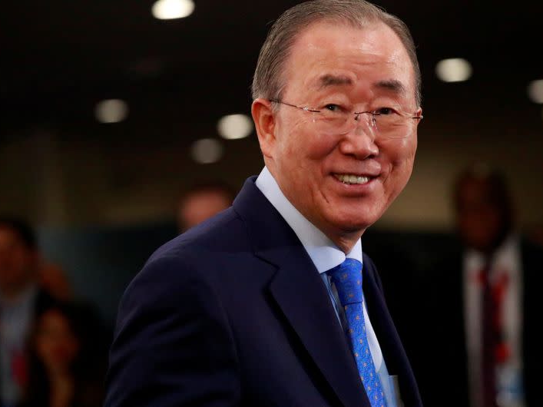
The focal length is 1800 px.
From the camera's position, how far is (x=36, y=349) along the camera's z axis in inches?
331

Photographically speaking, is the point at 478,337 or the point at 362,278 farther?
the point at 478,337

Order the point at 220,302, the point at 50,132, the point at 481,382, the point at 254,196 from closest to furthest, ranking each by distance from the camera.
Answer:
1. the point at 220,302
2. the point at 254,196
3. the point at 481,382
4. the point at 50,132

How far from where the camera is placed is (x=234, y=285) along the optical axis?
7.86 ft

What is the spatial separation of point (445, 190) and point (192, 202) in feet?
23.7

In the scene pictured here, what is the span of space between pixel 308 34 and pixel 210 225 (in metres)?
0.32

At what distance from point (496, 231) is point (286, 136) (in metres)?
4.83

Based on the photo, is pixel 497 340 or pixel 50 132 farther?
pixel 50 132

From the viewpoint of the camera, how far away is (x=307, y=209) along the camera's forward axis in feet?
8.71

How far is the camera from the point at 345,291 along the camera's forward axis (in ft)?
8.72

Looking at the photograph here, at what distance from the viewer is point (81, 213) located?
45.0ft

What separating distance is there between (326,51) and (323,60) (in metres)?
0.02

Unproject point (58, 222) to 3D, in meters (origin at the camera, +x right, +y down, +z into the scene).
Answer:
(-1.61, 0.14, 13.63)

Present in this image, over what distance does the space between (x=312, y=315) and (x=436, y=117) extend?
429 inches

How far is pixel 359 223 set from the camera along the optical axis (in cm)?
262

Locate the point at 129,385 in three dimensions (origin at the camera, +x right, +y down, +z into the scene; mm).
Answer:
(-178, 228, 2246)

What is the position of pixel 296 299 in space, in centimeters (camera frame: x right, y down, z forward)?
(4, 13, 250)

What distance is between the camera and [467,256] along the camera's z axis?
7434 mm

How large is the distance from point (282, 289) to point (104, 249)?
9.96 metres

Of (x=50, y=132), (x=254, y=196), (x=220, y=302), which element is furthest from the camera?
(x=50, y=132)

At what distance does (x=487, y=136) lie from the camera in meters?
13.3

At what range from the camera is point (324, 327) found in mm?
2477

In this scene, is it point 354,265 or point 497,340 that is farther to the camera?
point 497,340
